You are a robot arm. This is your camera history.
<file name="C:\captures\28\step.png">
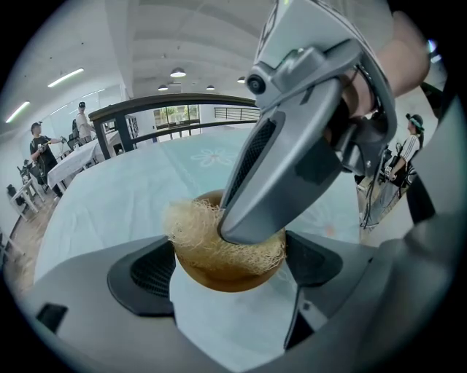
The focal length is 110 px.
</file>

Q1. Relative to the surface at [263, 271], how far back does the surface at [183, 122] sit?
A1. By about 4762 millimeters.

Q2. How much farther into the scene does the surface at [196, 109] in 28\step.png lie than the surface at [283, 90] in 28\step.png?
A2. It's 4721 millimeters deeper.

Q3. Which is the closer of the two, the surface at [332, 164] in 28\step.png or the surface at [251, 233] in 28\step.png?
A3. The surface at [332, 164] in 28\step.png.

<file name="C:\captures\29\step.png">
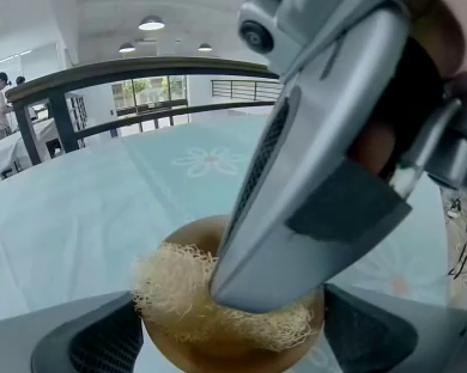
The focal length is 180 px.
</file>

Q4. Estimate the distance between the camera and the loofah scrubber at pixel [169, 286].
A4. Looks like 91 millimeters.

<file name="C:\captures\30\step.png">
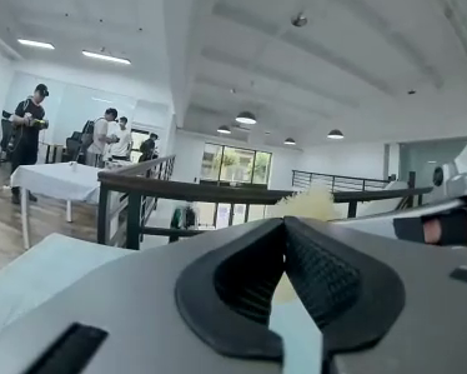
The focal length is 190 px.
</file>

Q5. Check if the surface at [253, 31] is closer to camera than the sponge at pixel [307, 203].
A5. no

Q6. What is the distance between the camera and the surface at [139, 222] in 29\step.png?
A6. Approximately 219 millimeters.

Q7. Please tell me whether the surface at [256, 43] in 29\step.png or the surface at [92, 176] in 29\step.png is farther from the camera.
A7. The surface at [92, 176] in 29\step.png is deeper.

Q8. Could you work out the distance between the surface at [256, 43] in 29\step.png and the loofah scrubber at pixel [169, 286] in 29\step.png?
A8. Somewhere around 154 millimeters.

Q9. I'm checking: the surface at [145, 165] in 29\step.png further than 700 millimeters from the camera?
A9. no

